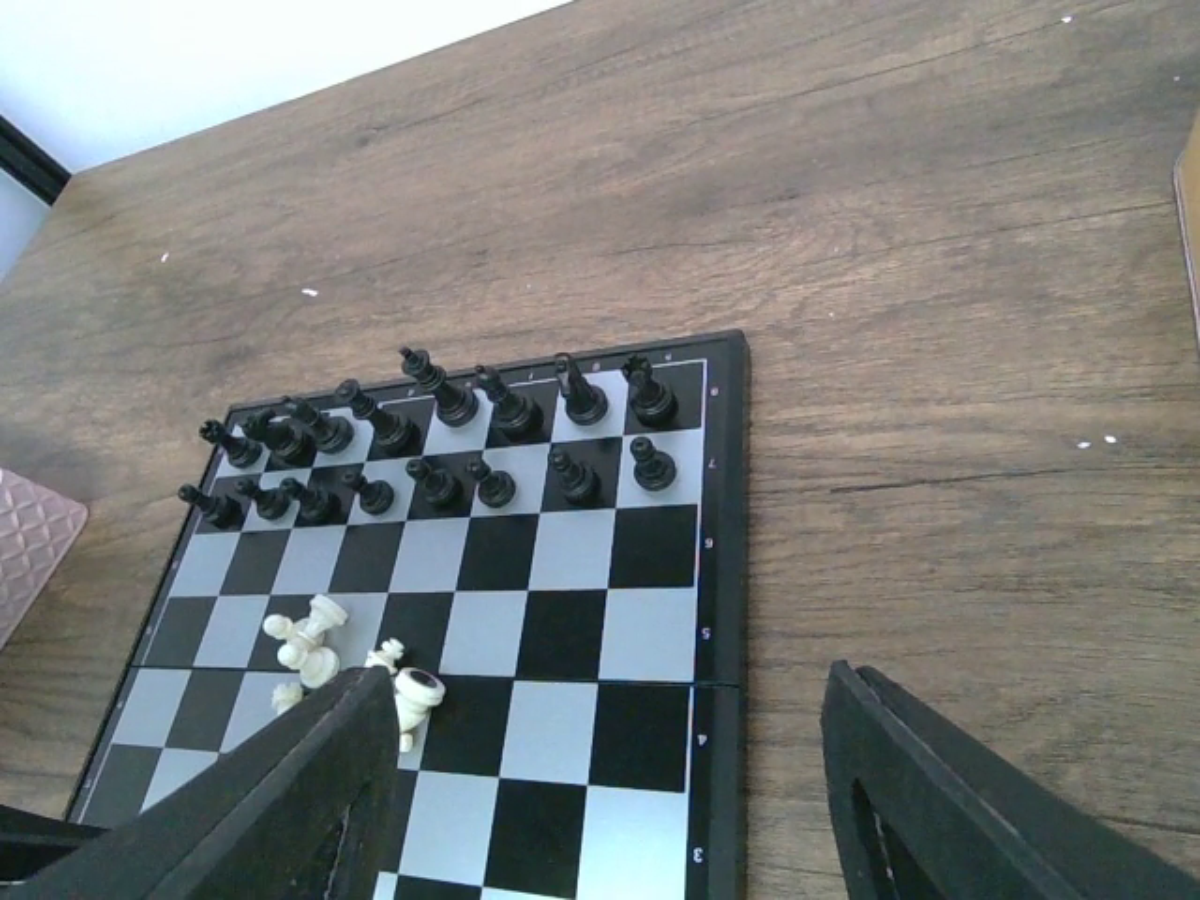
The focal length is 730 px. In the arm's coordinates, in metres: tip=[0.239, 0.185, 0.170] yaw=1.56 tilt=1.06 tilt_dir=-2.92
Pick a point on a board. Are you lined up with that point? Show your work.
Board: at (572, 769)
Going straight down, the gripper lands at: (803, 832)
Gap right in the image ~ -0.067 m
Gap up in the image ~ 0.018 m
Image right, in the arm's axes = (cos(yaw), sin(yaw)) = (cos(1.56), sin(1.56)) = (0.011, 1.000)
Image up, in the arm's axes = (-sin(yaw), cos(yaw)) = (-1.000, 0.011)
Move = gap right * image right + gap up * image up = -0.067 * (0.011, 1.000) + 0.018 * (-1.000, 0.011) = (-0.019, -0.067) m
New position = tip + move = (0.239, 0.185) + (-0.019, -0.067) = (0.220, 0.118) m
Length of the move = sqrt((-0.019)**2 + (-0.067)**2) = 0.070 m
Lined up (within 0.02 m)? 0.070 >= 0.02, so no
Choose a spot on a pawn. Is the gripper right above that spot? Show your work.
Pawn: at (497, 488)
Going straight down, the gripper lands at: (803, 832)
Gap right in the image ~ -0.098 m
Gap up in the image ~ 0.123 m
Image right, in the arm's axes = (cos(yaw), sin(yaw)) = (cos(1.56), sin(1.56)) = (0.011, 1.000)
Image up, in the arm's axes = (-sin(yaw), cos(yaw)) = (-1.000, 0.011)
Move = gap right * image right + gap up * image up = -0.098 * (0.011, 1.000) + 0.123 * (-1.000, 0.011) = (-0.124, -0.097) m
New position = tip + move = (0.239, 0.185) + (-0.124, -0.097) = (0.115, 0.088) m
Length of the move = sqrt((-0.124)**2 + (-0.097)**2) = 0.157 m
Lined up (within 0.02 m)? 0.157 >= 0.02, so no
